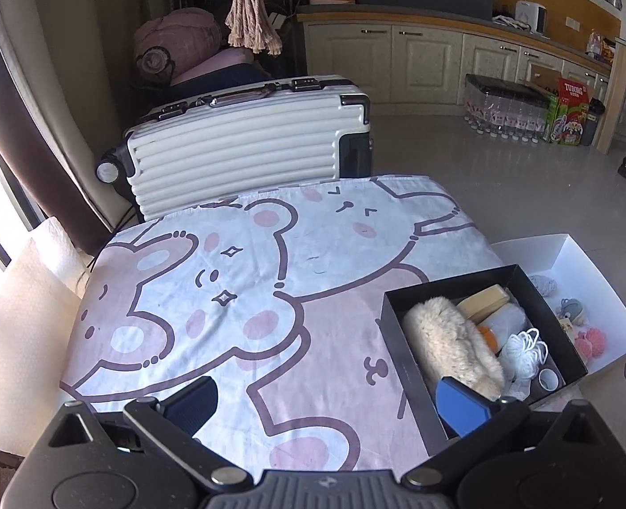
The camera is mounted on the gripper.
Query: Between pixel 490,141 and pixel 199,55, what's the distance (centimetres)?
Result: 120.6
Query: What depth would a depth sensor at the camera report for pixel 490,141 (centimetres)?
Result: 126.8
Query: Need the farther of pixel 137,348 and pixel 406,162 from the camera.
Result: pixel 406,162
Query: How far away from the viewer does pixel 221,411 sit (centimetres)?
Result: 34.0
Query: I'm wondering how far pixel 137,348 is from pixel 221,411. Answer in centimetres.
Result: 17.3
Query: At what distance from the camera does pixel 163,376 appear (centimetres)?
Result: 37.9
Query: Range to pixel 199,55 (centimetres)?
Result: 70.4
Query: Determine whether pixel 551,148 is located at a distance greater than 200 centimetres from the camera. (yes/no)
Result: No.
